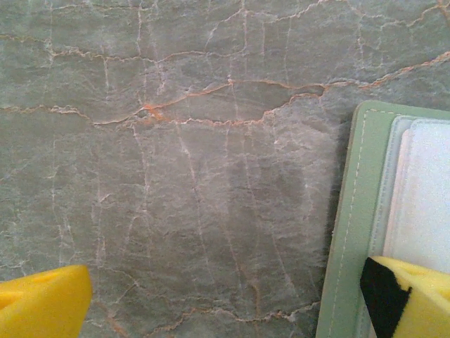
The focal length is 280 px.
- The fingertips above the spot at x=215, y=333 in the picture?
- yes
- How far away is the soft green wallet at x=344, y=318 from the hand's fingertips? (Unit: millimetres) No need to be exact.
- 49 millimetres
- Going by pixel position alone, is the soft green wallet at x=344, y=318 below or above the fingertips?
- below
